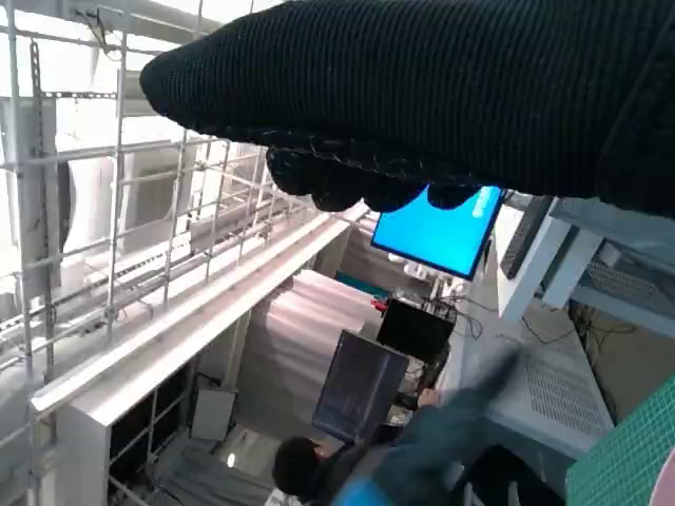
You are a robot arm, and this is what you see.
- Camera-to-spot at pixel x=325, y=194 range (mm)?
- Approximately 104 mm
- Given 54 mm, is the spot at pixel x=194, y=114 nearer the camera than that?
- No
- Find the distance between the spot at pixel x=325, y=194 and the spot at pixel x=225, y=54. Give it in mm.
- Approximately 42 mm
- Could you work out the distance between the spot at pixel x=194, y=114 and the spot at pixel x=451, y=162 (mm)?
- Approximately 46 mm
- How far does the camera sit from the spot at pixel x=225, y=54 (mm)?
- Approximately 70 mm
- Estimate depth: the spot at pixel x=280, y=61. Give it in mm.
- Approximately 65 mm
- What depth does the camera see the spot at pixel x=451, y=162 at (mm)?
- Approximately 62 mm
